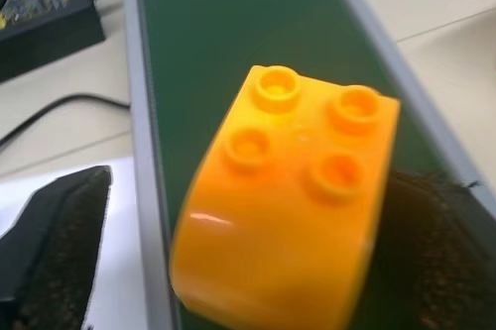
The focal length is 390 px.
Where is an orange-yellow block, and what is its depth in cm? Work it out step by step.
Pixel: (276, 232)
Edges: (193, 179), (374, 236)
Size in the image = sqrt((374 - 193)**2 + (236 - 179)**2) = 190 px
Actual size ~ 3.9 cm
Distance = focal length * actual size / size in the image = 390 * 3.9 / 190 = 8.0 cm
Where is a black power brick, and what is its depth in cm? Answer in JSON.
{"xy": [49, 21], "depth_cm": 24.3}
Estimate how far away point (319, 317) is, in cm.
7.2
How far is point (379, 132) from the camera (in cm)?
9.0
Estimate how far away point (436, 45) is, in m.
0.234
